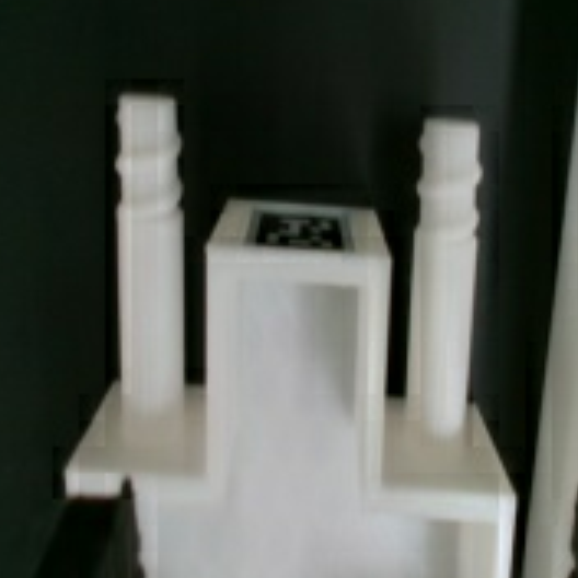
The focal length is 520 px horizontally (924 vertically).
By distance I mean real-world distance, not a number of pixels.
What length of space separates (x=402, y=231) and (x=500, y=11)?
0.129 feet

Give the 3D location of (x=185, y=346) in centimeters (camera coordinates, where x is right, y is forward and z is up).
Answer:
(-2.8, 14.3, -0.9)

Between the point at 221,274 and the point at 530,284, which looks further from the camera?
the point at 530,284

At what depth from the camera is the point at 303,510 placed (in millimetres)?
149

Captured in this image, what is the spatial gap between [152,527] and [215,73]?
7.4 centimetres

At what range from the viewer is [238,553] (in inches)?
5.98

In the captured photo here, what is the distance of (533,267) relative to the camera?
136mm

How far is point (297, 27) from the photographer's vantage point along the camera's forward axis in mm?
129

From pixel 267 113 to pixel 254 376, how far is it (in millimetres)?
40

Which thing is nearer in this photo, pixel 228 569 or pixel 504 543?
pixel 504 543

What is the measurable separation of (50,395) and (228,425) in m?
0.056

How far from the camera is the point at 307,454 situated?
14.6cm

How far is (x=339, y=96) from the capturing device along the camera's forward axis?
5.17 inches

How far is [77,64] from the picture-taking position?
0.437ft

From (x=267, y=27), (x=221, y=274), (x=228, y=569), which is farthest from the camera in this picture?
(x=228, y=569)

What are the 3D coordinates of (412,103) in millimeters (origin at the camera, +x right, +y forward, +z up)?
(32, 131, 27)

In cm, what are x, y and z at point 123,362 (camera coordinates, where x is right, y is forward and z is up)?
(-4.1, 13.2, -1.0)

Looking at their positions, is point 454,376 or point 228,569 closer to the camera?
point 454,376

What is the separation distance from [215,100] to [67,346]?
2.19 inches

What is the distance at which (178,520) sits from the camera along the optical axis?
0.493 ft

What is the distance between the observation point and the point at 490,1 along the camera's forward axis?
126 millimetres

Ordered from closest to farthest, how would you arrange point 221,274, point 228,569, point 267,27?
point 221,274, point 267,27, point 228,569

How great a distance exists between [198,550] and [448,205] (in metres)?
0.089
